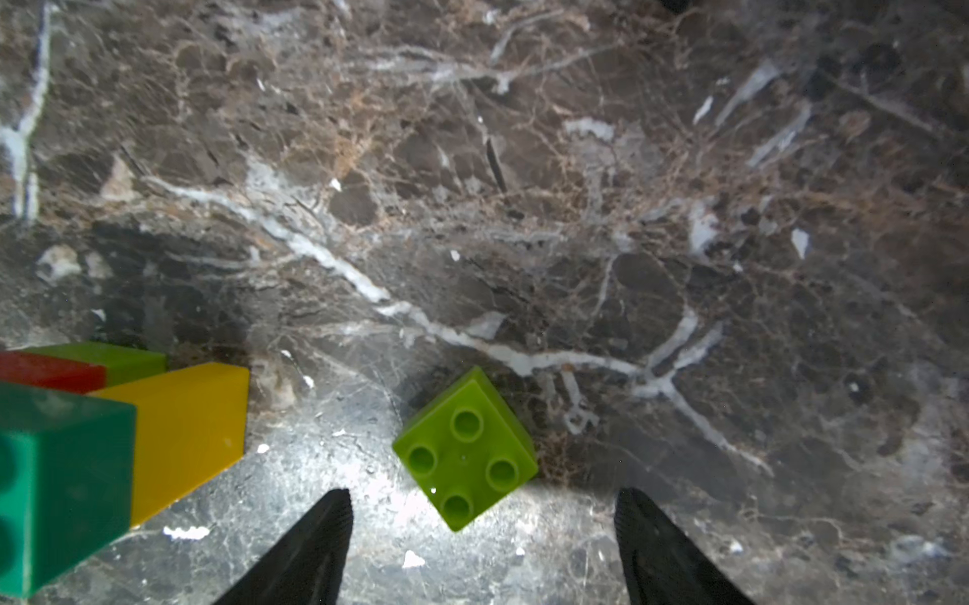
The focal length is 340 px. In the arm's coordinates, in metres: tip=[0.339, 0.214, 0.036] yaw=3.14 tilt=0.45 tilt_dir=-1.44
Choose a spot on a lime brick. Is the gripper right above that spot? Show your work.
Lime brick: at (466, 450)
Going straight down, the gripper lands at: (482, 498)
Offset right in the image ≈ -0.004 m
Offset up in the image ≈ 0.012 m
Image right, in the arm's axes = (cos(yaw), sin(yaw)) = (cos(3.14), sin(3.14)) = (-1.000, 0.002)
Image up, in the arm's axes = (-sin(yaw), cos(yaw)) = (-0.002, -1.000)
Move = offset right · image right + offset up · image up = -0.004 · (-1.000, 0.002) + 0.012 · (-0.002, -1.000) = (0.004, -0.012) m
New position = tip + move = (0.339, 0.214) + (0.004, -0.012) = (0.343, 0.202) m
Length of the move = √(0.004² + (-0.012)²) = 0.013 m
Lined up (within 0.02 m)? 0.013 < 0.02, so yes
